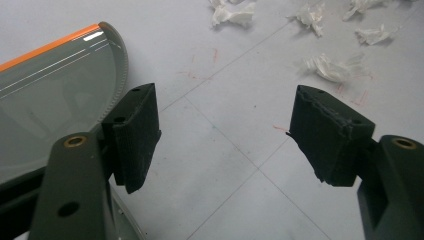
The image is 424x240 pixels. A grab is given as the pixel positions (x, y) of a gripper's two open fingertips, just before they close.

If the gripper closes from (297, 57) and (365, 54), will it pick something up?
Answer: No

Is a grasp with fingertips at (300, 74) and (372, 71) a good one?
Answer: Yes

